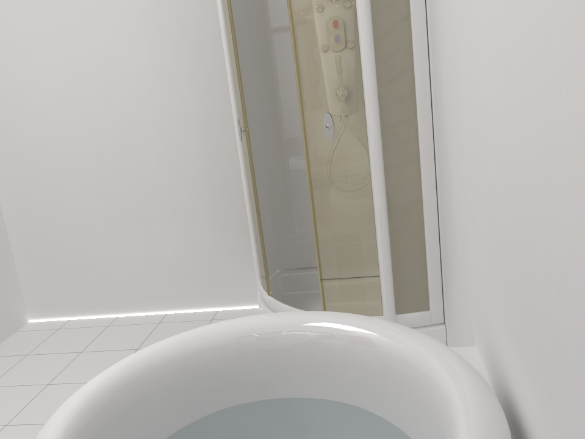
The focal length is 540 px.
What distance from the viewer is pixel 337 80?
209cm

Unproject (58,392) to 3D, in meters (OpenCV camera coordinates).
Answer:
(-1.13, 0.83, 2.61)

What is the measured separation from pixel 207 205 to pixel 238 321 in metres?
1.75

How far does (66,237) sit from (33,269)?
333mm

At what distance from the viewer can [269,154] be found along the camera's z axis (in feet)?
10.1

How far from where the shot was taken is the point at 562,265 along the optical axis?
77 centimetres

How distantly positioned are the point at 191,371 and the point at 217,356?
80 mm

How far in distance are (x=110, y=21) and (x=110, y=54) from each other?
177mm

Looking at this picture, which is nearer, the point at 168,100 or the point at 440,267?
the point at 440,267

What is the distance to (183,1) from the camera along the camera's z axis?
2.95 metres

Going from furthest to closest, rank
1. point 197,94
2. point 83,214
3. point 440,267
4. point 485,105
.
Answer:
1. point 83,214
2. point 197,94
3. point 440,267
4. point 485,105

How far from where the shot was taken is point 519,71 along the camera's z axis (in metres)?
0.90

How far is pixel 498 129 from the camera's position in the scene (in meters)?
1.08

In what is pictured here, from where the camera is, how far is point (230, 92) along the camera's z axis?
8.79ft

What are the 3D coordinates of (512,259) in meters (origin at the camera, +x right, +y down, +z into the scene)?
(0.43, 0.08, 1.06)

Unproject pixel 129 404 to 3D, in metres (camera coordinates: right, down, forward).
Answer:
(-0.40, 0.46, 1.33)

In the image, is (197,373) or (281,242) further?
(281,242)

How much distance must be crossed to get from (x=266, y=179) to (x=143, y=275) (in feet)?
3.32

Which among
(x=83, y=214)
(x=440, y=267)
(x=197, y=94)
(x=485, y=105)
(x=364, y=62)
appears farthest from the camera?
(x=83, y=214)

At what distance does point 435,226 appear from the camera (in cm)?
220

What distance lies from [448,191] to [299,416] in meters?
0.91

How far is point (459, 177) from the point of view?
5.28 feet

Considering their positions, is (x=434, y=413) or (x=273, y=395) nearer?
(x=434, y=413)
